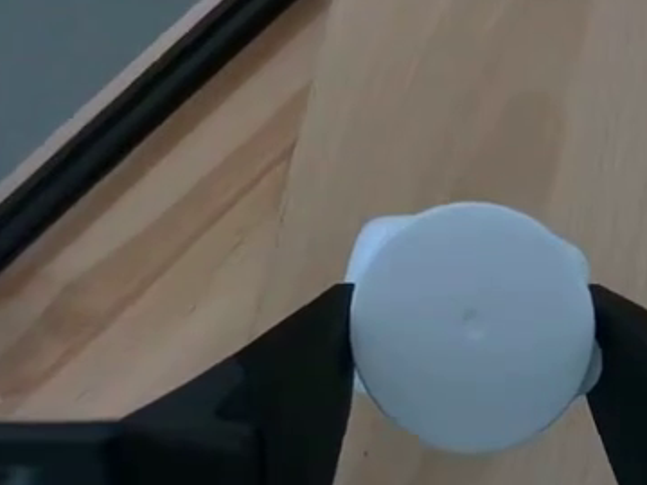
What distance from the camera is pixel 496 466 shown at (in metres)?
0.17

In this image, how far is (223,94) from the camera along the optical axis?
0.35 metres

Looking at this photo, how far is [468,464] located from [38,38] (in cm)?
144.9

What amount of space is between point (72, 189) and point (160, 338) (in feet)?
0.32

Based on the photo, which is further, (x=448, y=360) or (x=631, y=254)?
(x=631, y=254)

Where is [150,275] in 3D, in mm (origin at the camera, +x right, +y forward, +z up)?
(-96, 350, -18)

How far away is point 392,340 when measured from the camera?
0.294ft

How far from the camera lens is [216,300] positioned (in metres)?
0.34

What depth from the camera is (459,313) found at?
87 mm

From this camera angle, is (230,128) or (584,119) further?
(230,128)

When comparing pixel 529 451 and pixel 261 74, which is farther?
pixel 261 74

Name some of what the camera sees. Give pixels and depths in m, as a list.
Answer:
- white-capped bottle (473, 322): 0.087 m

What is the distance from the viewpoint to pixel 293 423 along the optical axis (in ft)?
0.23

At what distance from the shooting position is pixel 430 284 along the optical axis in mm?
89

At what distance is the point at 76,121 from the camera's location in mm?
358

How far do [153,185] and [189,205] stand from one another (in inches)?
0.96

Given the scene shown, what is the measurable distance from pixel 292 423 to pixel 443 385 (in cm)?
2.8

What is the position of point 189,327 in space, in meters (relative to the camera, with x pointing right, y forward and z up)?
(-0.073, 0.343, -0.047)
